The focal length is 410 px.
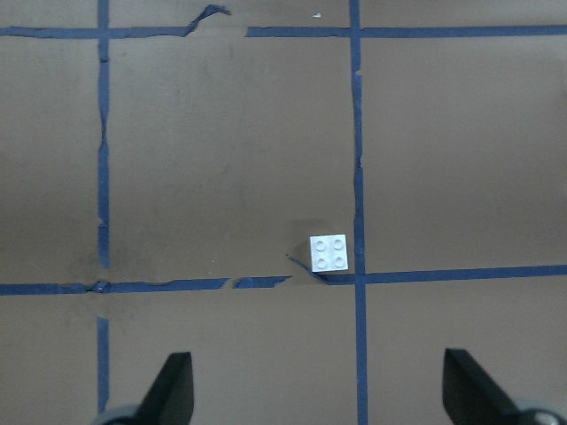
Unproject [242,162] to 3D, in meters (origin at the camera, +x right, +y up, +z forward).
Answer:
(-0.040, 0.047, 0.387)

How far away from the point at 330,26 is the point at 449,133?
15.4 centimetres

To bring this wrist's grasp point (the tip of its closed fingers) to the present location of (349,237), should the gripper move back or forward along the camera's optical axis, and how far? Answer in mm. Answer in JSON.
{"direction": "forward", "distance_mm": 228}

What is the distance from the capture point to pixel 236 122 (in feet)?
1.272

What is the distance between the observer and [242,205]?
385mm

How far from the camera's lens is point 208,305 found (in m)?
0.380

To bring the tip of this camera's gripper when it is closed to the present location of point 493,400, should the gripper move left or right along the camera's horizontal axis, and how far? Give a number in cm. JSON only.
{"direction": "right", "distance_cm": 4.5}

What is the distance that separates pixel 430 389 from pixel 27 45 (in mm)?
496

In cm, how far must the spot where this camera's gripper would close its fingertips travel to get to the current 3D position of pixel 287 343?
23.1

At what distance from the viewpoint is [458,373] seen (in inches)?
5.23

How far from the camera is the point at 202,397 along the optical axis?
14.82 inches

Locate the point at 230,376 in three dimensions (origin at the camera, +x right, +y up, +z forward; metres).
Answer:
(-0.050, -0.151, 0.378)

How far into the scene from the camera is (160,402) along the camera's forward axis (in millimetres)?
113

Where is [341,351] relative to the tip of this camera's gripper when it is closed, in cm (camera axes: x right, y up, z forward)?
(4.1, -7.2, 22.4)

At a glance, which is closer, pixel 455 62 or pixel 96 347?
pixel 96 347

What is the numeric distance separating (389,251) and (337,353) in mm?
107

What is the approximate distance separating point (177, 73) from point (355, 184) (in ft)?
0.649

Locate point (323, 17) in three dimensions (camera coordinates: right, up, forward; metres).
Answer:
(0.037, 0.188, 0.396)

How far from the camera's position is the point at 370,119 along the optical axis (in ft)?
1.292

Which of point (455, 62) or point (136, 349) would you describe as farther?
point (455, 62)

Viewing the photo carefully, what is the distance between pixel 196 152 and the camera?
0.385 m

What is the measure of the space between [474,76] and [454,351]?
1.113ft

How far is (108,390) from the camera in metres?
0.373

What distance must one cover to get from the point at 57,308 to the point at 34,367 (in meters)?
0.056
